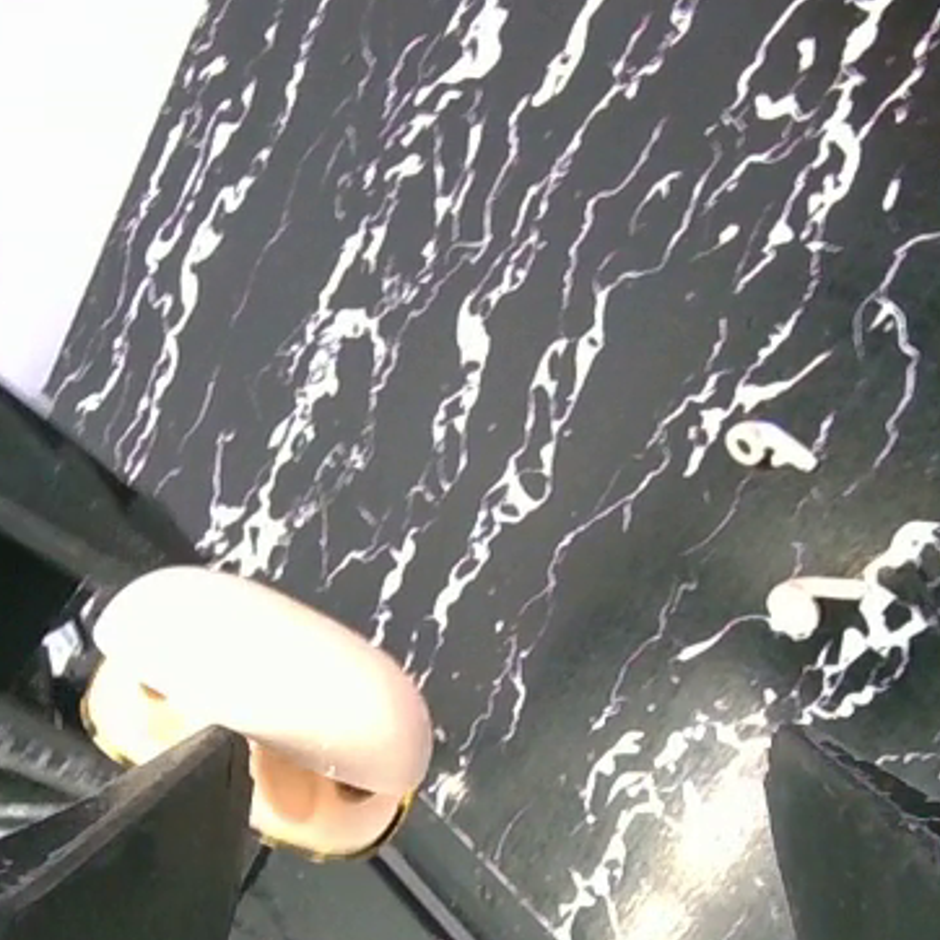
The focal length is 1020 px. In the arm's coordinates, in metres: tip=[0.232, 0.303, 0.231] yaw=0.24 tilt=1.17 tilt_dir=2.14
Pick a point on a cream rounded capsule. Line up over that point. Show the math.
Cream rounded capsule: at (203, 645)
Going straight down, the gripper lands at: (923, 776)
Error right in the picture ~ -0.025 m
Error up in the picture ~ 0.014 m
Picture right, in the arm's axes = (cos(yaw), sin(yaw)) = (cos(0.24), sin(0.24)) = (0.971, 0.238)
Picture up, in the arm's axes = (-sin(yaw), cos(yaw)) = (-0.238, 0.971)
Move = error right * picture right + error up * picture up = -0.025 * (0.971, 0.238) + 0.014 * (-0.238, 0.971) = (-0.028, 0.008) m
Goal = tip + move = (0.232, 0.303) + (-0.028, 0.008) = (0.204, 0.311) m
Length of the move = sqrt((-0.028)**2 + 0.008**2) = 0.029 m
Lined up before moving (within 0.02 m)? 0.029 >= 0.02, so no
